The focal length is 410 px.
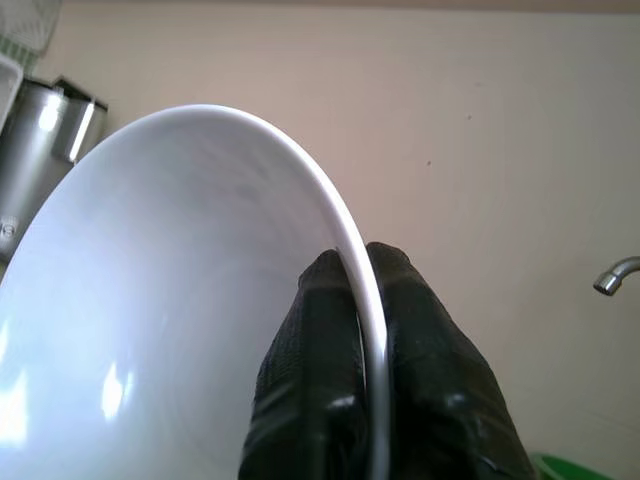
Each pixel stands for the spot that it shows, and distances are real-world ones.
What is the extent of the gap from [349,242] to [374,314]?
0.01 meters

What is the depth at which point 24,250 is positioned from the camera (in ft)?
0.47

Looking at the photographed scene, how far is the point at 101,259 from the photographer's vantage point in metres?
0.15

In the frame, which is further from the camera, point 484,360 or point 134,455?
point 134,455

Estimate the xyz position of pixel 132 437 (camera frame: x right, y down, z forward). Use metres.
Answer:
(-0.065, 0.071, 0.141)

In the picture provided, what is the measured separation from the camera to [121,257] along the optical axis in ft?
0.49

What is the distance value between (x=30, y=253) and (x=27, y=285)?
0.038 ft

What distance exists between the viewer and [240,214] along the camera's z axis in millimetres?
130

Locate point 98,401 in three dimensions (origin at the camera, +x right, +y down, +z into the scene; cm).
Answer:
(-8.0, 6.0, 14.6)

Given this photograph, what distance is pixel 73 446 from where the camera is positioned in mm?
139

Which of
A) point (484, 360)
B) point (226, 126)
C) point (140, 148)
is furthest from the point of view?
point (140, 148)

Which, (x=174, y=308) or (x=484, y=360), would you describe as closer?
(x=484, y=360)

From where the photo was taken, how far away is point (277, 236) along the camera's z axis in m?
0.12

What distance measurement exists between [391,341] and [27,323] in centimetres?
14.3

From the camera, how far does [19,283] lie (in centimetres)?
14.4

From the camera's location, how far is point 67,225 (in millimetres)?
145

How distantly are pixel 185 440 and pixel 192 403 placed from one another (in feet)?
0.04

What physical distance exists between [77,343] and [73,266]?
0.03m

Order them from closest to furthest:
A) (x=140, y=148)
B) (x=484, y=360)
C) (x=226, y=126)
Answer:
(x=484, y=360), (x=226, y=126), (x=140, y=148)

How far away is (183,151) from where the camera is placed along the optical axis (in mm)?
126

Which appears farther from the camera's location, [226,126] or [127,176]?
[127,176]

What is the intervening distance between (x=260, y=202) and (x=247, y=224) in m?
0.01

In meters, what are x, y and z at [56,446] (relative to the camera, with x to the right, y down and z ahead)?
(-0.089, 0.072, 0.138)
